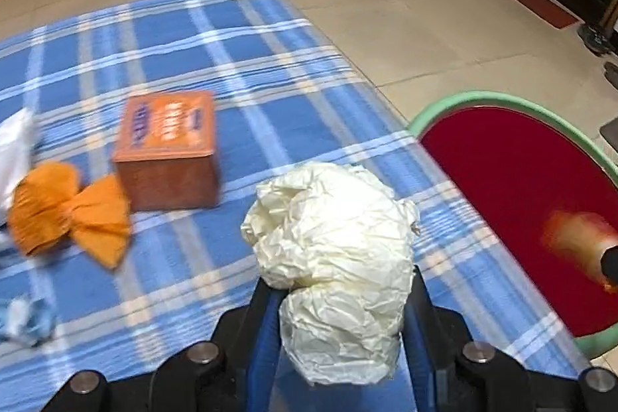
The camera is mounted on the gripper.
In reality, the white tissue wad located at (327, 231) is 0.04 m wide.
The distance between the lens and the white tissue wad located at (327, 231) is 0.11 m.
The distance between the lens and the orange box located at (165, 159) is 0.17 m.
